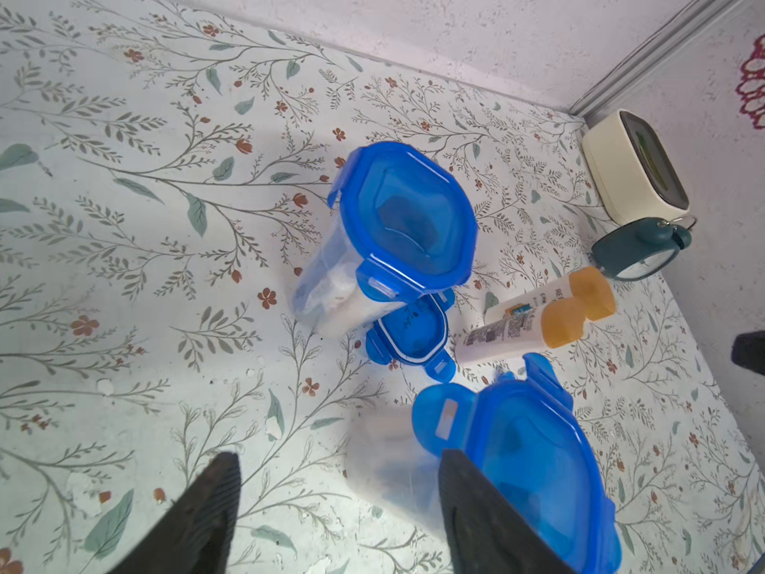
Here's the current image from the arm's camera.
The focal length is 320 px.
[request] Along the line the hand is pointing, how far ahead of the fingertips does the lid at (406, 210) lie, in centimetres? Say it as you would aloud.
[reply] thirteen centimetres
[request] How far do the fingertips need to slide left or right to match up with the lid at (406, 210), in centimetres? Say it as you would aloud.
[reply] right: three centimetres
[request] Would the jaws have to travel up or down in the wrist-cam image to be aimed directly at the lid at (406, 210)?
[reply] up
